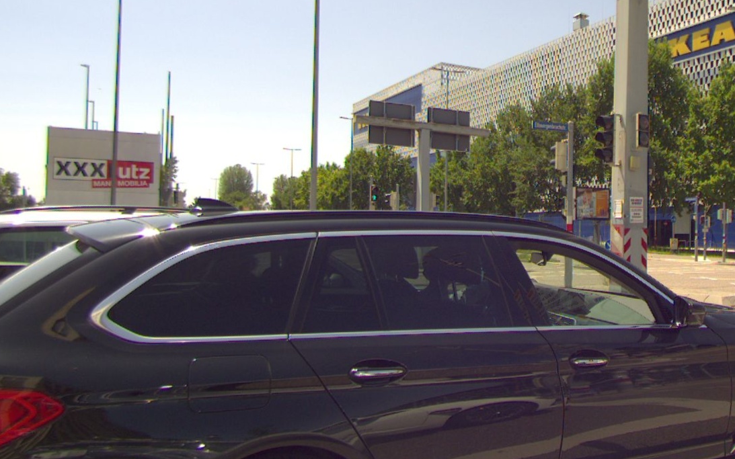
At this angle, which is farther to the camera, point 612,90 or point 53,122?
point 53,122

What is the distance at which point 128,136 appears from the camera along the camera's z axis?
35.8 meters

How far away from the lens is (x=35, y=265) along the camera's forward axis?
2.42 m

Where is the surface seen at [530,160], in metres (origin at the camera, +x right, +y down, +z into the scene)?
(17.14, -7.02, 67.75)

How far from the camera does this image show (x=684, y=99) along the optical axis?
60.2 m

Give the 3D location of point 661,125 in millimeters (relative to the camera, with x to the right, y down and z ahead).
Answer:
(30346, -10338, 64635)

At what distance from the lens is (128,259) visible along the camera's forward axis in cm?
231

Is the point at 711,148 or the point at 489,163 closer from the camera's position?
the point at 711,148

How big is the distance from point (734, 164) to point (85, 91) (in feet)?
174

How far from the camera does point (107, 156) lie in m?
35.6

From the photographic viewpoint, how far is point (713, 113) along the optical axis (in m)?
48.5

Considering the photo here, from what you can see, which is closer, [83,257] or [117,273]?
[83,257]

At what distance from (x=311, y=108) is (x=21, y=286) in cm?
2188

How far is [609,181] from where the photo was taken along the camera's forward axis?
1101cm

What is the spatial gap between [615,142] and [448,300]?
831 centimetres

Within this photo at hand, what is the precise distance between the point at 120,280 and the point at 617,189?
9886 millimetres

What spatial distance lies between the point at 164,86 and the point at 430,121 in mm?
24753

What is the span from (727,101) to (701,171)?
5.59 m

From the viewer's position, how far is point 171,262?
232cm

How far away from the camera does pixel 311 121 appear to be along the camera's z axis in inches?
936

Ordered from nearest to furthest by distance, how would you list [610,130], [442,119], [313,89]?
[610,130]
[313,89]
[442,119]

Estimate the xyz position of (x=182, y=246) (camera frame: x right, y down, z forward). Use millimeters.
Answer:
(-628, 55, 2434)

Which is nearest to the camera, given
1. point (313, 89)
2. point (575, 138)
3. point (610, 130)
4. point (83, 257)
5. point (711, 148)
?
point (83, 257)
